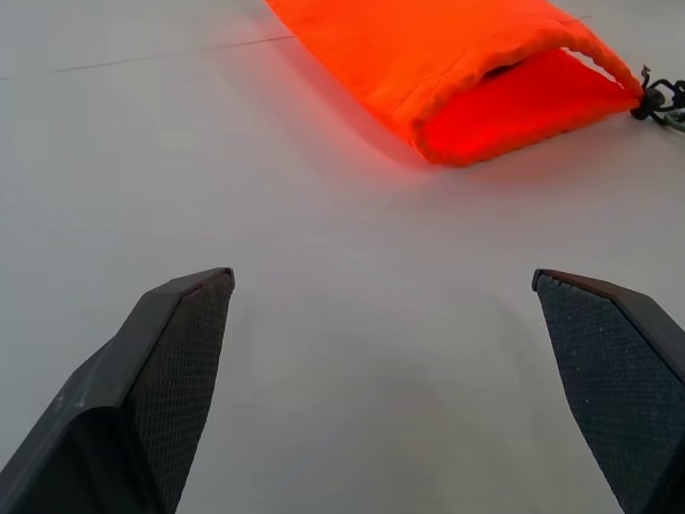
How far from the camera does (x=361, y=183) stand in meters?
0.178

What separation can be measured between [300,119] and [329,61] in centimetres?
2.9

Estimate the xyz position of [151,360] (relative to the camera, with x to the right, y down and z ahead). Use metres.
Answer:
(-0.026, 0.014, 0.063)

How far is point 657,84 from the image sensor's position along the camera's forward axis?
0.760 ft

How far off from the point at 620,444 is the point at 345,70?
176mm

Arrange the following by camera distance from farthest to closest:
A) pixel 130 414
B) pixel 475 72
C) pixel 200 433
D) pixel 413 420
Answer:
pixel 475 72 → pixel 413 420 → pixel 200 433 → pixel 130 414

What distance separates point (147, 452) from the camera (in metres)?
0.061

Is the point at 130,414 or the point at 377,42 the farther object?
the point at 377,42

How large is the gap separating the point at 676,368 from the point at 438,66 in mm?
150

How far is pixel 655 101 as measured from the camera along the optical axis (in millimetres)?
215

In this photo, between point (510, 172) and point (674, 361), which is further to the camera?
point (510, 172)

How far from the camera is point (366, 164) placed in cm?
18.6

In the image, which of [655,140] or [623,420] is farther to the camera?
[655,140]

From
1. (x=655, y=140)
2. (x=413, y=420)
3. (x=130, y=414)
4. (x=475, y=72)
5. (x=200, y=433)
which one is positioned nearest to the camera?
(x=130, y=414)

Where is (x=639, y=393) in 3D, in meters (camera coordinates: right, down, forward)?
(0.044, 0.020, 0.066)

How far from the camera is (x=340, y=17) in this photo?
0.734 feet

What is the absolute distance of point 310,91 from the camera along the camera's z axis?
227 mm

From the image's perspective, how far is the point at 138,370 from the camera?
0.061 metres

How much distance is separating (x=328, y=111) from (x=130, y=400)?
0.591ft

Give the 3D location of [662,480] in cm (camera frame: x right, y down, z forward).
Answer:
(4.3, 3.0, 6.1)

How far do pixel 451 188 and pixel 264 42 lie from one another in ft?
0.520

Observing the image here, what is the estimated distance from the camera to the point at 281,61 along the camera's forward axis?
24.8 cm
